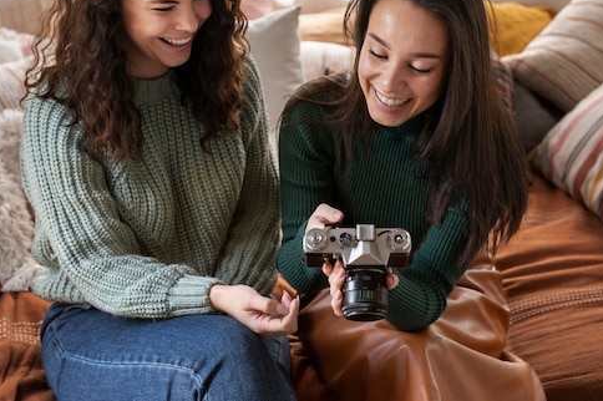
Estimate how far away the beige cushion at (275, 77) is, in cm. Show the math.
Opposite edges: (270, 12), (275, 133)
True span: about 27.5 cm
Span in pixels = sqrt((275 - 270)^2 + (133 - 12)^2) = 121 px
Focal length: about 1000 px
Depth = focal length * true span / span in pixels = 1000 * 27.5 / 121 = 227.3 cm
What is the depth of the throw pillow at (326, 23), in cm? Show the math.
Opposite edges: (299, 26), (343, 26)
True span: about 11.7 cm
Span in pixels = 343 - 299 = 44 px
Depth = focal length * true span / span in pixels = 1000 * 11.7 / 44 = 265.9 cm
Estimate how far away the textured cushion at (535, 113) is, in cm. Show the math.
Opposite edges: (514, 80), (562, 116)
True span: about 14.7 cm
Span in pixels = sqrt((562 - 514)^2 + (116 - 80)^2) = 60 px
Depth = focal length * true span / span in pixels = 1000 * 14.7 / 60 = 245.0 cm
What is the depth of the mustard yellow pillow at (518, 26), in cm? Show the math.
Opposite edges: (489, 16), (554, 16)
True span: about 17.3 cm
Span in pixels = 554 - 489 = 65 px
Depth = focal length * true span / span in pixels = 1000 * 17.3 / 65 = 266.2 cm
